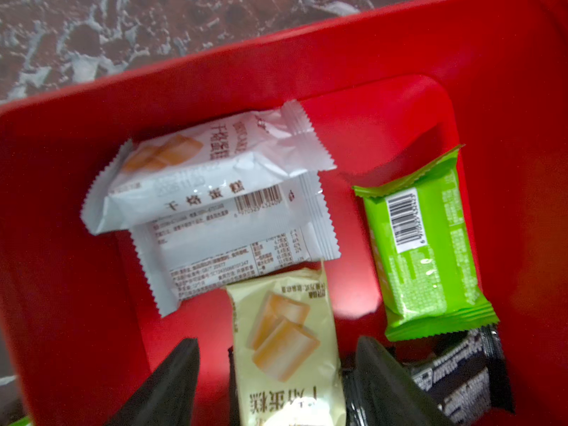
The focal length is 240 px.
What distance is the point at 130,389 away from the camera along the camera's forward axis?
107 millimetres

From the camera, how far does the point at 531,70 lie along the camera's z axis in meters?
0.087

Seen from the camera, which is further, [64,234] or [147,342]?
[147,342]

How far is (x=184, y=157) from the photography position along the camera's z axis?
0.293ft

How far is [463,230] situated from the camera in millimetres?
116

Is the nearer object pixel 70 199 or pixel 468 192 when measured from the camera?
pixel 70 199

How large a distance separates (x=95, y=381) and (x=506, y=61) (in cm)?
19.4

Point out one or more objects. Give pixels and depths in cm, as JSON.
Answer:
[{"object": "cream packet", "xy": [291, 391], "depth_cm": 10.1}]

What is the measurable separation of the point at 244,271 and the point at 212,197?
4.0cm

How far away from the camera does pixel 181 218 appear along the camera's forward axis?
106 mm

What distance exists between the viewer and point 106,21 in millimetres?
117

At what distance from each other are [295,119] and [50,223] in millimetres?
102

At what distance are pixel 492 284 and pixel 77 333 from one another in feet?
0.621

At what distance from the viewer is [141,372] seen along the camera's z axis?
0.385 feet

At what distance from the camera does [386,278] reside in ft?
0.393

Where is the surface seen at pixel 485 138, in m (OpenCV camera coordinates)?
(0.092, -0.032, 0.112)

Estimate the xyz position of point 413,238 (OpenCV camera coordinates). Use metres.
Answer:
(0.061, 0.011, 0.115)
